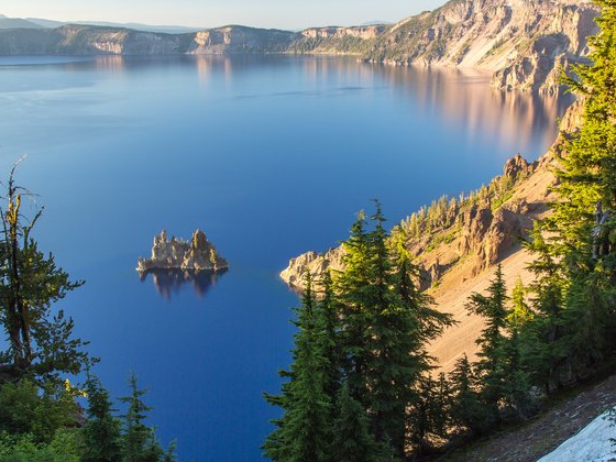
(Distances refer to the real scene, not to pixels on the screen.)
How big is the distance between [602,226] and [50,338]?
23.1 meters

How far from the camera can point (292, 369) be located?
54.6 feet

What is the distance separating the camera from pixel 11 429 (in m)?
15.9

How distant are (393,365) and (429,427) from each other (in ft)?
13.5

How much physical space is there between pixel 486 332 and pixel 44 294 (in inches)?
729

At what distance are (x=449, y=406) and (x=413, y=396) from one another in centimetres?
237

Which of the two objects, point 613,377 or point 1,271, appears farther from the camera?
point 1,271

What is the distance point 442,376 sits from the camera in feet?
68.2

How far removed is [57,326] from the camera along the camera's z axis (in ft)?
75.7

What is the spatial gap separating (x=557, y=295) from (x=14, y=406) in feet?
64.9

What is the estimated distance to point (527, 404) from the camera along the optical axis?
61.7ft

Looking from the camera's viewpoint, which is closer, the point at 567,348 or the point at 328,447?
the point at 328,447

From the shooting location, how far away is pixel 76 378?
6238 cm

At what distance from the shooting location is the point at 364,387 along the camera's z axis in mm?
18521

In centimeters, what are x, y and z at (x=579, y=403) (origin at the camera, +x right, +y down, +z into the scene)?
(870, 553, 1687)

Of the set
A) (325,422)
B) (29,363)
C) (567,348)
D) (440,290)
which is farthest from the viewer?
(440,290)

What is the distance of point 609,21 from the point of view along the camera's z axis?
62.8 feet

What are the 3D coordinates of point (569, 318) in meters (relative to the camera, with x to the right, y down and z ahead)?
(9.04, 3.03, 18.19)

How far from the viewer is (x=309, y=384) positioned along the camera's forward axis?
14.8m

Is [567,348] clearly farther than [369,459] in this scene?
Yes

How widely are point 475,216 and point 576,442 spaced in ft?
233

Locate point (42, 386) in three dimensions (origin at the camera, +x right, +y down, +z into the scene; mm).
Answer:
(-11048, 6473, 21305)

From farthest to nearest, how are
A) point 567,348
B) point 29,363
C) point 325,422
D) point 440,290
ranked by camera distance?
point 440,290
point 29,363
point 567,348
point 325,422
